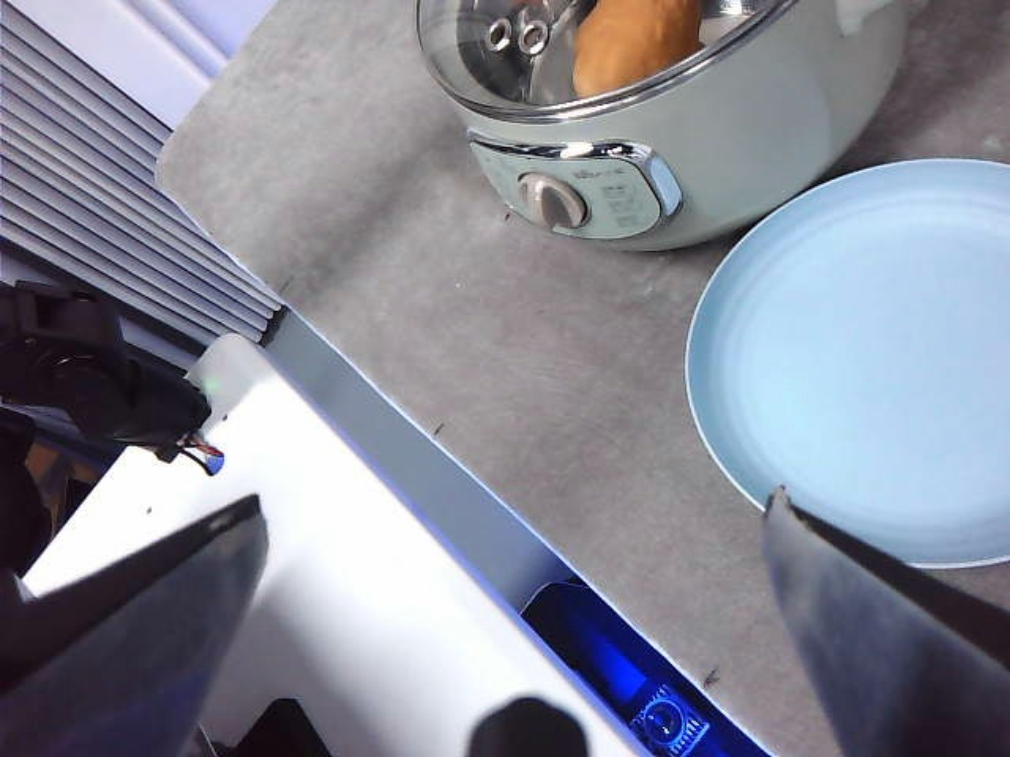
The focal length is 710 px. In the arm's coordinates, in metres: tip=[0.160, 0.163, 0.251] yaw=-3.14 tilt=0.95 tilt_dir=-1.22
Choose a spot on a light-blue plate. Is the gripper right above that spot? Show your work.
Light-blue plate: at (846, 361)
Going straight down, the gripper lands at: (733, 666)
Error right in the picture ≈ 0.075 m
Error up in the picture ≈ 0.136 m
Picture right, in the arm's axes = (cos(yaw), sin(yaw)) = (cos(-3.14), sin(-3.14)) = (-1.000, -0.002)
Picture up, in the arm's axes = (-sin(yaw), cos(yaw)) = (0.002, -1.000)
Move = error right × picture right + error up × picture up = 0.075 × (-1.000, -0.002) + 0.136 × (0.002, -1.000) = (-0.075, -0.136) m
New position = tip + move = (0.160, 0.163) + (-0.075, -0.136) = (0.085, 0.027) m
Distance to move = √((-0.075)² + (-0.136)²) = 0.155 m
Lined up (within 0.02 m)? 0.155 ≥ 0.02, so no
